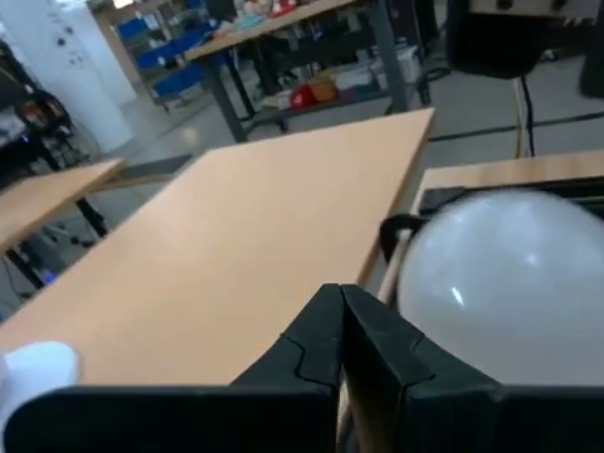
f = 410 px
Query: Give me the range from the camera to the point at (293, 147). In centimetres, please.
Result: 106.8 centimetres
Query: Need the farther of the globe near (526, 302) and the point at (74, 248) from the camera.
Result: The point at (74, 248)
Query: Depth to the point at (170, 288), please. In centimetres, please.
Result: 70.0 centimetres
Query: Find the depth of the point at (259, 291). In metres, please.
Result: 0.607 metres
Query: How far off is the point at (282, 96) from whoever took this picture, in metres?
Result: 2.871 metres
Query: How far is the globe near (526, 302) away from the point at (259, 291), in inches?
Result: 20.8 inches
